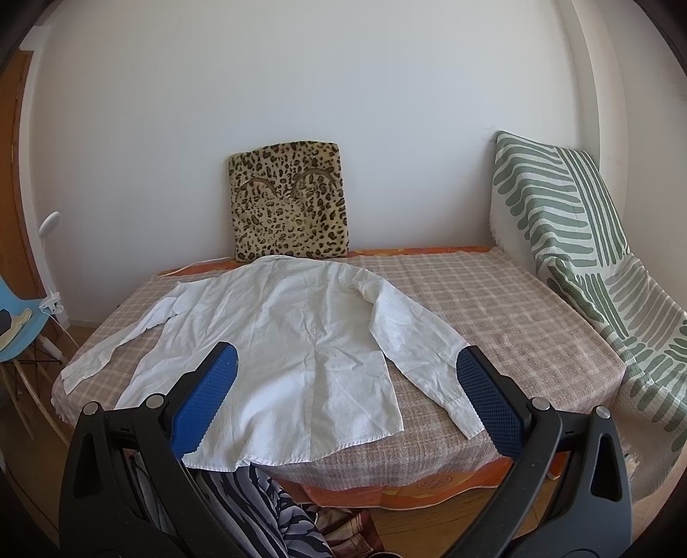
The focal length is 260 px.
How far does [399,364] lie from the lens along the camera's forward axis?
1.181 feet

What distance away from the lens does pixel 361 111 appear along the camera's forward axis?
0.73m

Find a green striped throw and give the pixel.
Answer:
(601, 266)

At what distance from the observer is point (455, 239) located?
0.92 meters

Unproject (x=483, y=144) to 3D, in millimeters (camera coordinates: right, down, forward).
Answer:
(507, -468, 782)

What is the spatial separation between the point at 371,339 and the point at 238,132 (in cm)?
71.9

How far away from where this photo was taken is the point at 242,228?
772 mm

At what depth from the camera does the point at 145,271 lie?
797mm

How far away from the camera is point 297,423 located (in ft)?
0.95

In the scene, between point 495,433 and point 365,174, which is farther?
point 365,174

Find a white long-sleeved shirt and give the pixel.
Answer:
(292, 344)

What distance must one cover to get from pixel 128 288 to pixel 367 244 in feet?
3.20

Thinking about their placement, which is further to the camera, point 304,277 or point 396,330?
point 304,277

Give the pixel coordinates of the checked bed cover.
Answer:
[494,309]

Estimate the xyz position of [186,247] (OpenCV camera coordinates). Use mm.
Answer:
(-550, -88, 803)

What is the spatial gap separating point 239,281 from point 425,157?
70.6 cm

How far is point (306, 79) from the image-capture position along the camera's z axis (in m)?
0.66

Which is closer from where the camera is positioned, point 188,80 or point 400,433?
point 400,433

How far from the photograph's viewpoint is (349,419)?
28.9 centimetres

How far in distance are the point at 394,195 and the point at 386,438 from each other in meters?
0.76
